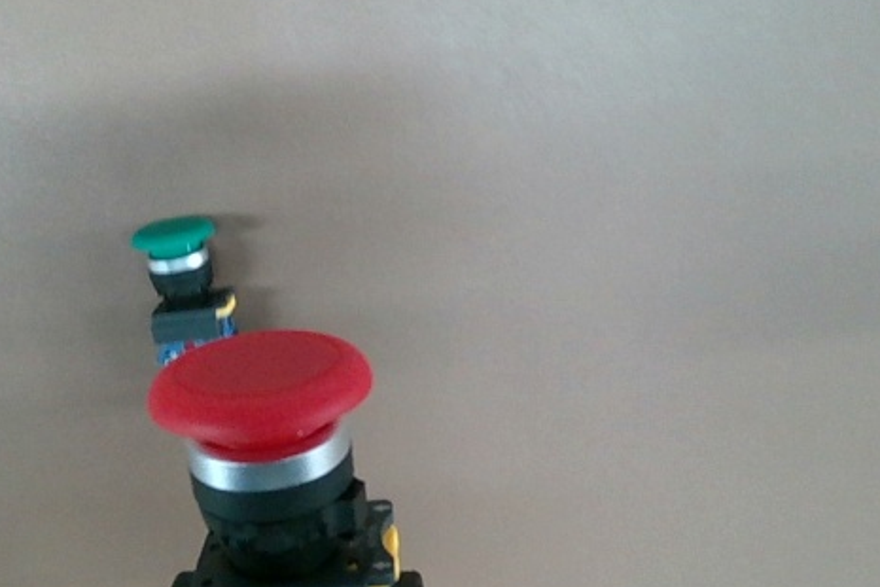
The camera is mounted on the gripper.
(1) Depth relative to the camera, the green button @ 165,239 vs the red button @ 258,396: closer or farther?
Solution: farther
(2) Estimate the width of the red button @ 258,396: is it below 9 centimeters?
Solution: yes
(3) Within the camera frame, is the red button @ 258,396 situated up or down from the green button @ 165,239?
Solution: down
